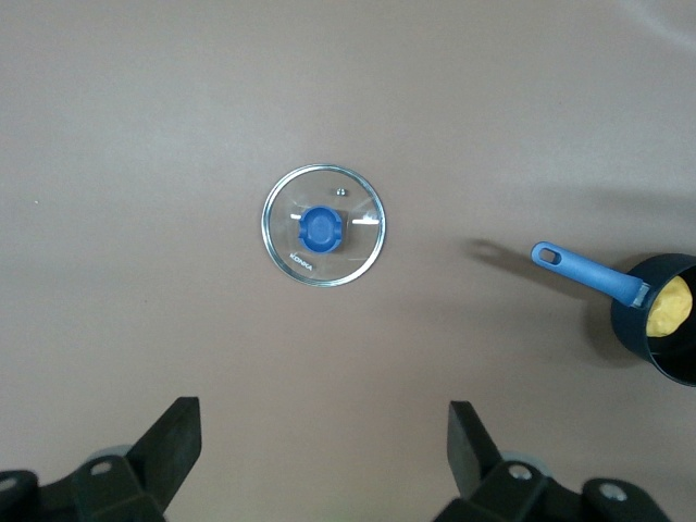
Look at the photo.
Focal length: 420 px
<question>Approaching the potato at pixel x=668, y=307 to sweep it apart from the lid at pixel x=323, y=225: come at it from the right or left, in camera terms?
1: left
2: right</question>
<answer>1</answer>
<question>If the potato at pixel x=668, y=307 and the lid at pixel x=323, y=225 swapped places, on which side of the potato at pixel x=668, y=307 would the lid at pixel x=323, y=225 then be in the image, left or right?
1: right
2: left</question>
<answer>1</answer>
